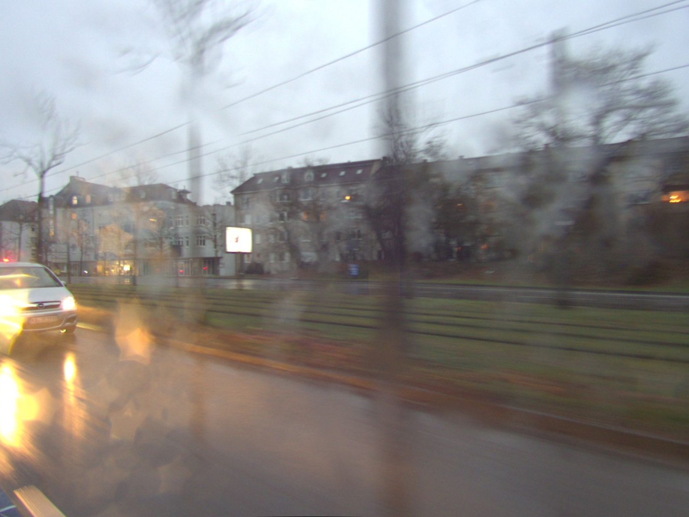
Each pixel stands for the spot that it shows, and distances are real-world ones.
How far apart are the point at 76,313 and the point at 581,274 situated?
23.9 m

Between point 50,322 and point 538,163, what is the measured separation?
1093 inches

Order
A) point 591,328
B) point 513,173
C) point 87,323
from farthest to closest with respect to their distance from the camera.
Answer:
point 513,173
point 87,323
point 591,328

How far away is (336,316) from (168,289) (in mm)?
18717

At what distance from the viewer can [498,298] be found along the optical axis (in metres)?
15.0

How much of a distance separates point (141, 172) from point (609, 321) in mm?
29086

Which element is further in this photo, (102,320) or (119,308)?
(119,308)

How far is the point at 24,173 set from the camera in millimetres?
15522

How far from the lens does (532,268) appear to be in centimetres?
2874

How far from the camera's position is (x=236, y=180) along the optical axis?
72.9ft

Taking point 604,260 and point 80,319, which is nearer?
point 80,319

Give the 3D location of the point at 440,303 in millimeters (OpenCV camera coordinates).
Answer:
(3349, 1533, 15351)

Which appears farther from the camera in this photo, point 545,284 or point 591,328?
point 545,284

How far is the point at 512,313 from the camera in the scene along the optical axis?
12228 mm

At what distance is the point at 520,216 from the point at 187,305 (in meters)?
23.7

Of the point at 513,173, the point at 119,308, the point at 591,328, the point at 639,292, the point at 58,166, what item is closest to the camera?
the point at 591,328

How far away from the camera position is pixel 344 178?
6102 centimetres

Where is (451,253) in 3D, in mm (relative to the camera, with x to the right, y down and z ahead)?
(9307, -446, 38547)

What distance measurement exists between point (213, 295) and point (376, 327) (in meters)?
13.2

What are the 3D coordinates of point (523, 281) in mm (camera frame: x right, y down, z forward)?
(10790, 1352, 26875)

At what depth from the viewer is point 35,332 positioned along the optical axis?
8.78 metres

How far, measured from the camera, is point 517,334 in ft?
27.5

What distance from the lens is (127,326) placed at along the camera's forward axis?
9.08 m
